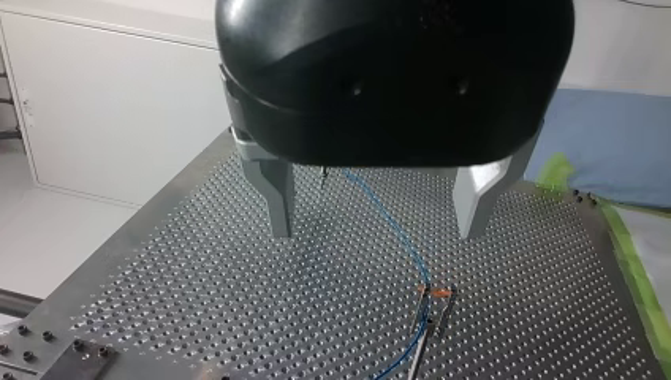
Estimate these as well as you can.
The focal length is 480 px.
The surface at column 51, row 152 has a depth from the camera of 1.86 meters.
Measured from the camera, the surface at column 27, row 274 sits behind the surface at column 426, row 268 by 0.83 meters.
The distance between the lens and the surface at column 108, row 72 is 1.63 meters.
